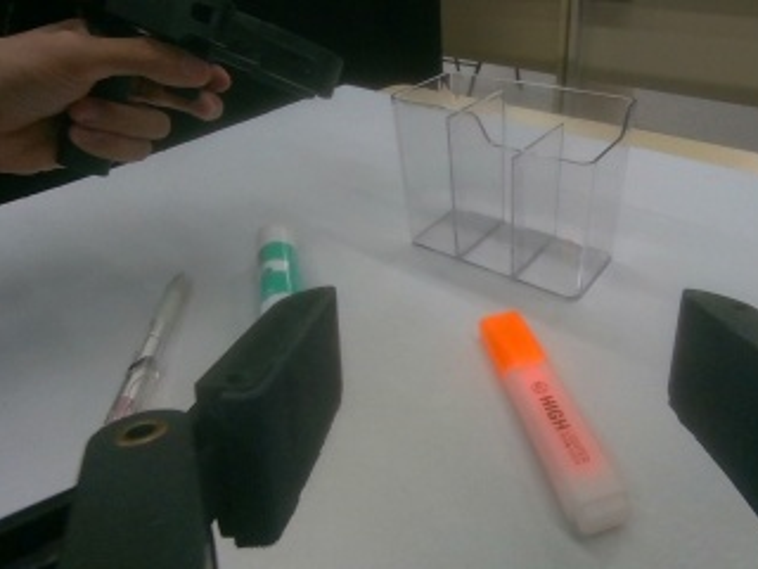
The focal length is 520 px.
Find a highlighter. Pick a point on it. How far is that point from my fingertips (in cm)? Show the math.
Where the fingertips would meet: at (499, 314), depth ≈ 11.2 cm
Highlighter: at (583, 477), depth ≈ 19.5 cm
Ahead = object depth − fingertip depth = 19.5 − 11.2 = 8.3 cm
Right of the fingertips ≈ 3.9 cm
Down from the fingertips ≈ 6.7 cm
Distance = √(ahead² + right² + down²) = √(8.3² + 3.9² + 6.7²) = 11.4 cm
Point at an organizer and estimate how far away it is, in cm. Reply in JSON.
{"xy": [524, 186], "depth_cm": 27.6}
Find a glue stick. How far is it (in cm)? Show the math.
Position in the image: (280, 276)
Opposite edges: (258, 269), (296, 266)
Size in pixels = √((296 − 258)² + (269 − 266)²) = 38 px
Real size ≈ 2.2 cm
Depth = focal length × real size / size in pixels = 520 × 2.2 / 38 = 30.1 cm
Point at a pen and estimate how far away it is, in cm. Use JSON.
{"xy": [140, 382], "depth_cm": 25.9}
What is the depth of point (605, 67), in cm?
172.4
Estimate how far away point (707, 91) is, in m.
1.566
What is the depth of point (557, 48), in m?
1.761
